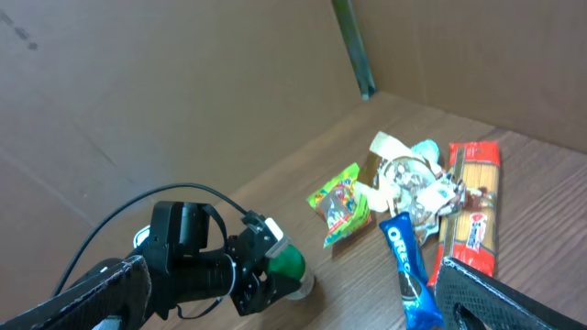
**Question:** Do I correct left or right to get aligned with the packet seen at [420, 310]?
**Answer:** right

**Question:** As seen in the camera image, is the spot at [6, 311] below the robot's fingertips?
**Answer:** yes

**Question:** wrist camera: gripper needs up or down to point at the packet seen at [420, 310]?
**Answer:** down

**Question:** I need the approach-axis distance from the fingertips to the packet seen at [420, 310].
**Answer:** 0.212 meters

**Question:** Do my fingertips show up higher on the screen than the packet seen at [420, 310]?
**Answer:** yes

